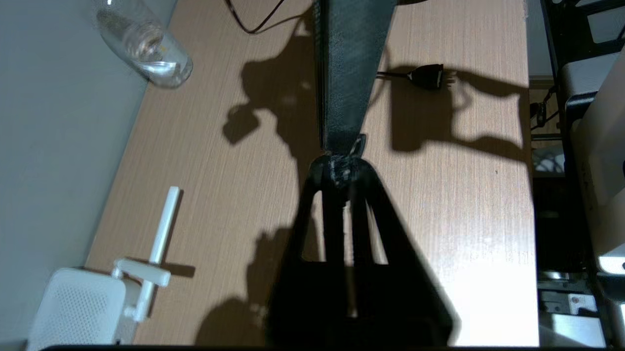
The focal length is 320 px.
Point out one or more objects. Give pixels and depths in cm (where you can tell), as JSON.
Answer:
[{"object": "white router", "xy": [75, 309], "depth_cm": 31.9}, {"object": "clear bottle", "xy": [143, 43]}, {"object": "dark plug", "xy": [430, 77], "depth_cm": 35.5}]

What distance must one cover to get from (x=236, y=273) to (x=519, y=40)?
1.349 ft

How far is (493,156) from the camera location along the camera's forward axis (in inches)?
13.08

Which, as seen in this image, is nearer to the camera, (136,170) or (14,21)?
(14,21)

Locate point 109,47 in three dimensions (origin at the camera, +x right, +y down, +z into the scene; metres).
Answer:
(-0.247, -0.156, 0.391)

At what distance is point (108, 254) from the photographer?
0.371 meters

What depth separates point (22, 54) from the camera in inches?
11.99

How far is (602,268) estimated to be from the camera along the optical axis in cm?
33.4

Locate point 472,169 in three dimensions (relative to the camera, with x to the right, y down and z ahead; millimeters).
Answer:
(166, -6, 333)

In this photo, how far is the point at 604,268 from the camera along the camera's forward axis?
1.088 ft

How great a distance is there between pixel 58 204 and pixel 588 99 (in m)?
0.614

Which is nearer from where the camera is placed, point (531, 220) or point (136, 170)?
point (531, 220)

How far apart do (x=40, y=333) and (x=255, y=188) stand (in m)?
0.256

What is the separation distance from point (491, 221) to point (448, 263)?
6.0 cm

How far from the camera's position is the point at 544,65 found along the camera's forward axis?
0.445m

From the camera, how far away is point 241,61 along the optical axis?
0.429 m

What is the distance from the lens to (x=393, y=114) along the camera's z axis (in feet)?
1.201
